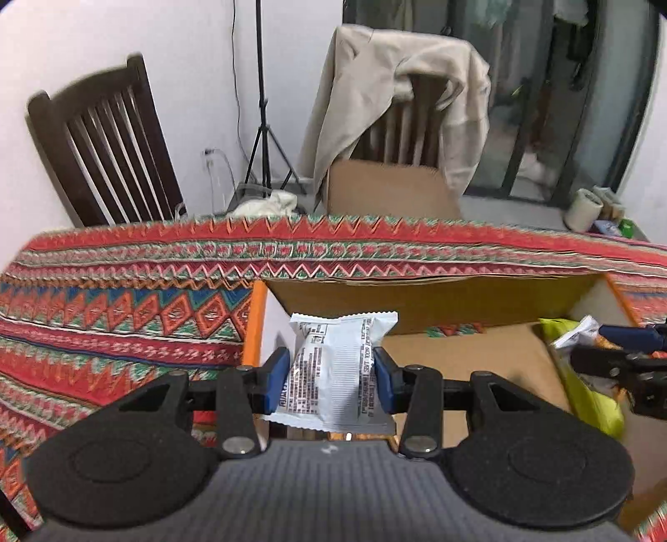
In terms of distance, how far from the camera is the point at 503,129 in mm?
1619

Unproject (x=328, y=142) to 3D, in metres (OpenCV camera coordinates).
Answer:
(-0.008, -0.407, 0.876)

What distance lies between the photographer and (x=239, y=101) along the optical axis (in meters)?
1.220

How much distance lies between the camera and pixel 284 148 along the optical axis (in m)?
1.479

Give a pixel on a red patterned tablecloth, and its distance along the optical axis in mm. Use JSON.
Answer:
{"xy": [125, 313], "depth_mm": 257}

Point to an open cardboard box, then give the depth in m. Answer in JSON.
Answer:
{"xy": [417, 296], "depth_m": 0.221}

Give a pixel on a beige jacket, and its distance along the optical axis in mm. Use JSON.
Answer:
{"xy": [400, 96], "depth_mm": 800}

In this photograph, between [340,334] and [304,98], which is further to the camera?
[304,98]

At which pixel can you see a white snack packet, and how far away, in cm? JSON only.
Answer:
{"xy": [334, 367], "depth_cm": 13.8}

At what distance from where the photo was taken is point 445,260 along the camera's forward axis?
0.319m

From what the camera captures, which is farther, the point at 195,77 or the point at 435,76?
the point at 195,77

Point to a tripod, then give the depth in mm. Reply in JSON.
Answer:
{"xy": [263, 125], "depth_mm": 1334}

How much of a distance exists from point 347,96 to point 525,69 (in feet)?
4.917

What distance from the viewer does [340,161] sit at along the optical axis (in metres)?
0.925

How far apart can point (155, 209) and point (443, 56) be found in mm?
930

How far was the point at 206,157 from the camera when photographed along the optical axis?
112.3 cm

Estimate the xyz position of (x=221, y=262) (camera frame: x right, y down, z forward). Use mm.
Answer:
(-113, -17, 309)

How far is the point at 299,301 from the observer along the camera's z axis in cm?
21.8

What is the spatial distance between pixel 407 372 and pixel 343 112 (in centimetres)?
87.5

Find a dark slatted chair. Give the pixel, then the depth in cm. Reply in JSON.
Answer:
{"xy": [109, 146], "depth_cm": 51.8}

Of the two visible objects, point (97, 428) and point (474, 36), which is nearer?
point (97, 428)

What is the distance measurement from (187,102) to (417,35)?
2.566 feet

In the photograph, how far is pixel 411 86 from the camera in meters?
0.783
